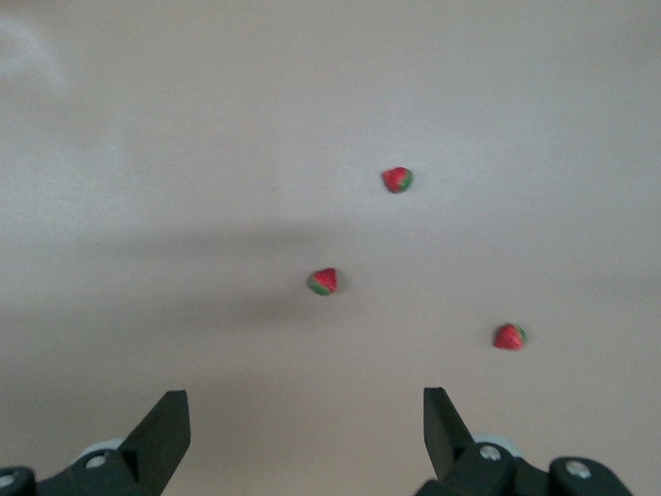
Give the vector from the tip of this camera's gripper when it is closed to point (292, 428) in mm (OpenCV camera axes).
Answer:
(-45, 188, 388)

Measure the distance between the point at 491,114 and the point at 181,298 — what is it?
466mm

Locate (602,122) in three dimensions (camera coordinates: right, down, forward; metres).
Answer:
(0.333, -0.157, 0.489)

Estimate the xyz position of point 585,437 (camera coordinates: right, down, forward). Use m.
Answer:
(0.344, 0.256, 0.540)

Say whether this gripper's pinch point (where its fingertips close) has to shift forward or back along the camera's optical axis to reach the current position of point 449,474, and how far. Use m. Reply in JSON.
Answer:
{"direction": "back", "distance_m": 0.066}

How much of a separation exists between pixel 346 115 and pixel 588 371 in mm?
464

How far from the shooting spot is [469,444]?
4.45 inches

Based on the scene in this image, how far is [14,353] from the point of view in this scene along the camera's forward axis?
55.2 cm

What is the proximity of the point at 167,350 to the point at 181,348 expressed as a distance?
0.019 meters

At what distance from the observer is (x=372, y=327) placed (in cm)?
53.3

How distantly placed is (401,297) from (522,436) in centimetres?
25.8

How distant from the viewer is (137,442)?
11.4cm

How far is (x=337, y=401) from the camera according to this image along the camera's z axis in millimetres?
546

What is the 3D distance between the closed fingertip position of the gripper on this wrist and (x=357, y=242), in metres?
0.365

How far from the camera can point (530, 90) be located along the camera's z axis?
0.488 meters

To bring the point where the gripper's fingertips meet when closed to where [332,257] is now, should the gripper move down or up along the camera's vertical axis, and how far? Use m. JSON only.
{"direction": "up", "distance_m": 0.049}

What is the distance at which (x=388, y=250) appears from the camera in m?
0.519

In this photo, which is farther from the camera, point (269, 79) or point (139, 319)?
point (139, 319)

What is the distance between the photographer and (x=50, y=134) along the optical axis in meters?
0.514

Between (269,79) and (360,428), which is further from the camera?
(360,428)

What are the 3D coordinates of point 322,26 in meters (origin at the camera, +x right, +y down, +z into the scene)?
(-0.013, -0.274, 0.487)

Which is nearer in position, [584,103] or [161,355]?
[584,103]

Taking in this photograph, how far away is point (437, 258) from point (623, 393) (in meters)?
0.312

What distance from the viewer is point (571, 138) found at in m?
0.493

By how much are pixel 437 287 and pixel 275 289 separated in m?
0.213
